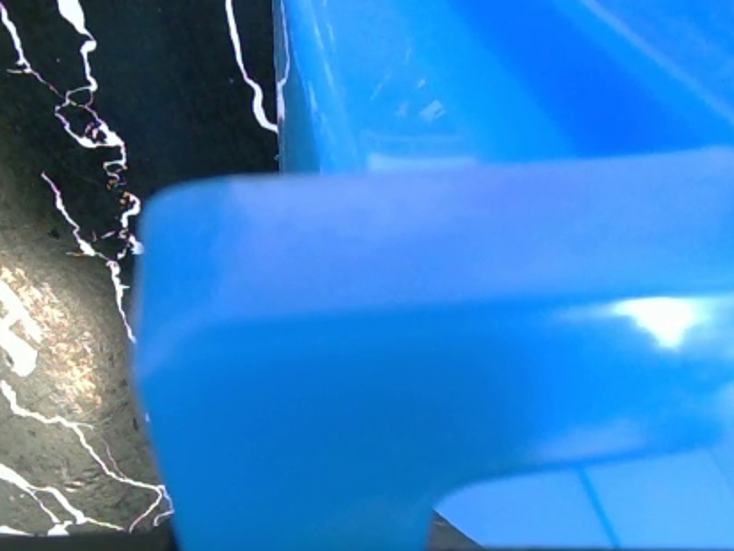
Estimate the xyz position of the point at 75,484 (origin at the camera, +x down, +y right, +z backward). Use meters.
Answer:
(0.066, -0.093, -0.211)

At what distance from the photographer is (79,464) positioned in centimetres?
20.9

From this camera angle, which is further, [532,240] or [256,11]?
[256,11]

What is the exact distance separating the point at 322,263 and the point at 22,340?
0.171 m

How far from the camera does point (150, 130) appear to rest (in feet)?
0.608

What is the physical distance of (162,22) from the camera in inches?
7.02

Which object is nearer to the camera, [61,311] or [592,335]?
[592,335]

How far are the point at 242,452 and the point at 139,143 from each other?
0.155m

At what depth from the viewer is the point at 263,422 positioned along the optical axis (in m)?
0.046

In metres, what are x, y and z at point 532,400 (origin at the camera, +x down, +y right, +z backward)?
(0.009, 0.012, -0.049)

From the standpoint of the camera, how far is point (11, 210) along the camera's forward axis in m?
0.178

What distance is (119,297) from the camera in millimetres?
197

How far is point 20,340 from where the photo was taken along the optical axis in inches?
7.45

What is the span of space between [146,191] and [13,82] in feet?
0.136

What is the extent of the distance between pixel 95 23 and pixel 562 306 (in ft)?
0.531

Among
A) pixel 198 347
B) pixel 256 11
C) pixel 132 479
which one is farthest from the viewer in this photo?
pixel 132 479

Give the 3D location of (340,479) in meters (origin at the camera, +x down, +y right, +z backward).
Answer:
(0.015, -0.002, -0.049)

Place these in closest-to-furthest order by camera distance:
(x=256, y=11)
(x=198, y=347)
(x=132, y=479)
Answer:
(x=198, y=347) → (x=256, y=11) → (x=132, y=479)

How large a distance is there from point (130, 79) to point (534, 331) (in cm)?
16.0

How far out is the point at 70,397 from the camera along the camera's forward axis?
7.89 inches

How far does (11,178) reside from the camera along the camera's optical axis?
175mm

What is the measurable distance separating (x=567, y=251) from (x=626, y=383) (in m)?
0.010
